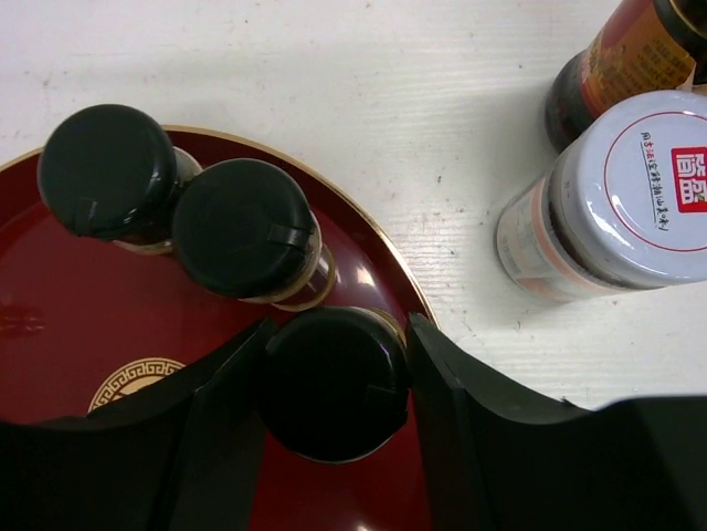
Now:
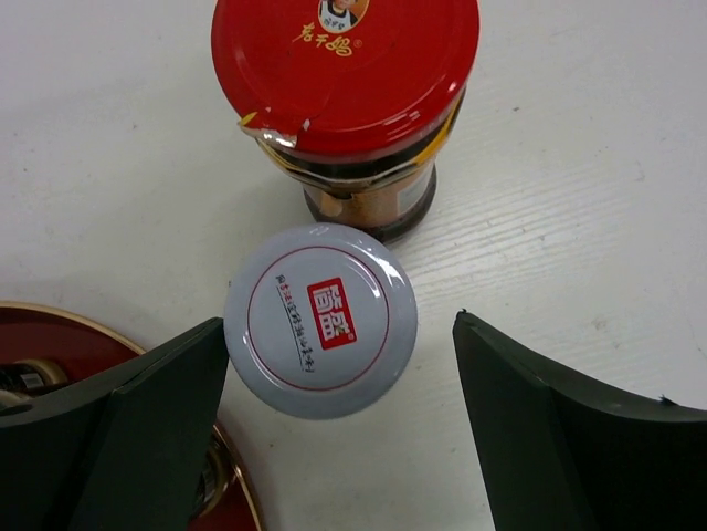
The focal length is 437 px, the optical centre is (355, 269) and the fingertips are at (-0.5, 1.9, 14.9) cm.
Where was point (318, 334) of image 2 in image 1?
[676, 197]
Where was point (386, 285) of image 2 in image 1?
out of view
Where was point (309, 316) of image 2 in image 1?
[669, 178]
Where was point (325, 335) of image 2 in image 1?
[683, 199]
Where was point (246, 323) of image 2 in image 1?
[603, 171]
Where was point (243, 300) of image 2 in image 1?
[603, 148]
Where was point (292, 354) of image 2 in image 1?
[646, 210]
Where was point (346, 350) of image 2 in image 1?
[702, 217]
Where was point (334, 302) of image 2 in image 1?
[697, 170]
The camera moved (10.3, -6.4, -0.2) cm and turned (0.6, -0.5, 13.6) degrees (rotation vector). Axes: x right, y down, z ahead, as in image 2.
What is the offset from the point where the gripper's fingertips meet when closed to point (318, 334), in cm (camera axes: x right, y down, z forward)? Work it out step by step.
Match in image 1: (676, 197)
Lens distortion: small
With the camera's turn undone = (676, 197) rotated by (-0.6, 0.5, -13.6) degrees = (655, 127)
Disparity in x = 655 - 318 = 337 px
Pixels from centre = 655 - 355 = 300 px
Depth = (focal length · move right - pixels from centre · move ahead) / disparity = (437 · 10.3 - 300 · (-0.2)) / 337 = (4501.1 - (-60)) / 337 = 4561.1 / 337 = 13.5 cm
Right of the camera = (x - centre x) · depth / focal length = (318 - 355) · 13.5 / 437 = -1.1 cm
Down from the camera = (y - centre y) · depth / focal length = (334 - 269) · 13.5 / 437 = 2.0 cm
Offset = (right, down, depth) - fingertips = (-1.1, 2.0, 13.5) - (-0.5, 1.9, 14.9) = (-0.6, 0.1, -1.4) cm
If I closed now, would that point be between the fingertips? maybe
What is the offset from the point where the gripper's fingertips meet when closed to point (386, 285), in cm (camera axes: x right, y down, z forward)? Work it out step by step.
Match in image 1: out of view, so can't triangulate
Depth ≈ 13.3 cm
Right of the camera = (x - centre x) · depth / focal length = (386 - 355) · 13.3 / 437 = 0.9 cm
Down from the camera = (y - centre y) · depth / focal length = (285 - 269) · 13.3 / 437 = 0.5 cm
Offset = (right, down, depth) - fingertips = (0.9, 0.5, 13.3) - (-0.5, 1.9, 14.9) = (1.4, -1.4, -1.6) cm
If I closed now, would that point be between the fingertips? no
